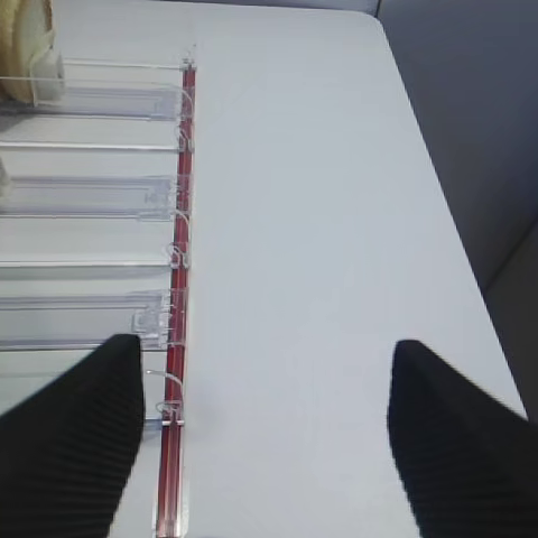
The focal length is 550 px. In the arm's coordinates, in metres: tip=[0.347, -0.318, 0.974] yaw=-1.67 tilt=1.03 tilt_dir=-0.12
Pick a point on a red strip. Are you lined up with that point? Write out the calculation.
Red strip: pixel (179, 281)
Going straight down, the gripper lands at: (261, 531)
Error right in the picture ≈ -0.054 m
Error up in the picture ≈ 0.144 m
Picture right, in the arm's axes = (cos(yaw), sin(yaw)) = (cos(-1.67), sin(-1.67)) = (-0.099, -0.995)
Picture up, in the arm's axes = (-sin(yaw), cos(yaw)) = (0.995, -0.099)
Move = error right × picture right + error up × picture up = -0.054 × (-0.099, -0.995) + 0.144 × (0.995, -0.099) = (0.149, 0.039) m
New position = tip + move = (0.347, -0.318) + (0.149, 0.039) = (0.496, -0.279) m
Distance to move = √(0.149² + 0.039²) = 0.154 m
Lined up (within 0.02 m)? 0.154 ≥ 0.02, so no
